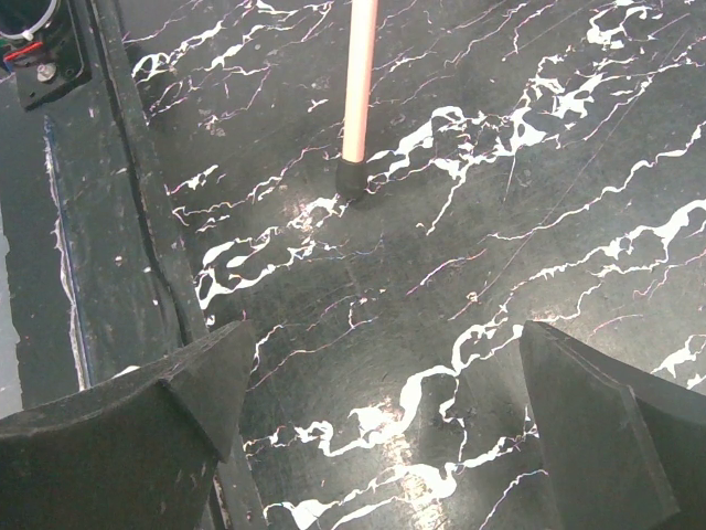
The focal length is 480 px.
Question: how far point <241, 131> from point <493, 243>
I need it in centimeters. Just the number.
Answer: 20.8

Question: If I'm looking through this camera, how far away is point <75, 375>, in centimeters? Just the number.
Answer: 34.7

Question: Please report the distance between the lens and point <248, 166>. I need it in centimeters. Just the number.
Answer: 35.5

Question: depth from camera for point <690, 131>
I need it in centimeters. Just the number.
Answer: 25.8

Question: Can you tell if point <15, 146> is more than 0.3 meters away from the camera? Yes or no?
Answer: yes

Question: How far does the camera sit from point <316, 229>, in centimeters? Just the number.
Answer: 32.1

